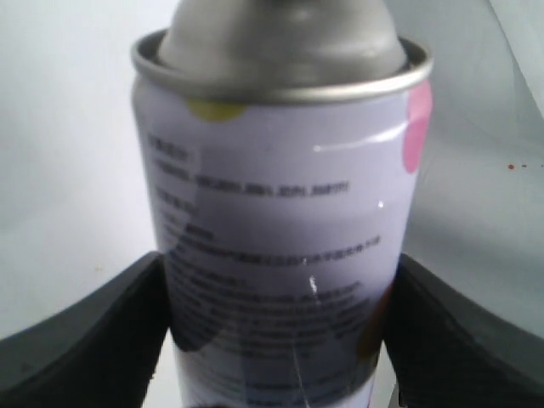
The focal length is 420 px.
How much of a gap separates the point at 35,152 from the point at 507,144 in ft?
2.609

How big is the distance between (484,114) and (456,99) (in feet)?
0.177

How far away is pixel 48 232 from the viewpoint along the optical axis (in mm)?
157

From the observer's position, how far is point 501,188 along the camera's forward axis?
0.809 metres

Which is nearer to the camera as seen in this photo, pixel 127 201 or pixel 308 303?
pixel 308 303

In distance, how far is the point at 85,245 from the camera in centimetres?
17.0

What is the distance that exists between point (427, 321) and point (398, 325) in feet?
0.051

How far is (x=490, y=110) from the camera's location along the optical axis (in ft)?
2.421

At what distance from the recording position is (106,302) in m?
0.091

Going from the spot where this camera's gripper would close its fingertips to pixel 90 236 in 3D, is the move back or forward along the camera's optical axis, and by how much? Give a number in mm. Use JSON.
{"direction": "forward", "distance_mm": 52}

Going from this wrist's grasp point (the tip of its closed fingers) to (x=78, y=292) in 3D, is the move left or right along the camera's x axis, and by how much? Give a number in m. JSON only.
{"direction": "left", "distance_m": 0.078}

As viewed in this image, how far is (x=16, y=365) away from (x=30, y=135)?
0.104m

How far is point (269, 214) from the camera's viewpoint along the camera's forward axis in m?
0.077

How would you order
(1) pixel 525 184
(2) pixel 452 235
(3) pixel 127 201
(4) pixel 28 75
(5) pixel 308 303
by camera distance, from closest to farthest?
1. (5) pixel 308 303
2. (4) pixel 28 75
3. (3) pixel 127 201
4. (1) pixel 525 184
5. (2) pixel 452 235

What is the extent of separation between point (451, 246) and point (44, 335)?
37.68 inches

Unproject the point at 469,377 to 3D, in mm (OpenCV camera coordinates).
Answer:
(37, 35, 78)

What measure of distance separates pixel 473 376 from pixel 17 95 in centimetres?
15.6

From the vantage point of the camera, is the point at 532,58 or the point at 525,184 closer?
the point at 532,58

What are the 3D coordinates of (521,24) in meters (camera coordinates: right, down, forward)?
(0.381, -0.249, 0.644)

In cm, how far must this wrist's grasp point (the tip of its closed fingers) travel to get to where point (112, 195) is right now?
9.6

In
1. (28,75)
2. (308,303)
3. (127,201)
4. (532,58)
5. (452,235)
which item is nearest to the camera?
(308,303)

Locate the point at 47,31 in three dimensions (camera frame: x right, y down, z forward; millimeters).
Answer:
(-81, -56, 153)

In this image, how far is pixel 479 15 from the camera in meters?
0.661

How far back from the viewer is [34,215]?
15.2 centimetres

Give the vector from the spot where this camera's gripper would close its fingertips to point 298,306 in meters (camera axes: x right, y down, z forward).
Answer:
(0.004, -0.009, -0.033)

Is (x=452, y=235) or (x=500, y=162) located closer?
(x=500, y=162)

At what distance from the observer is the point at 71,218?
0.165m
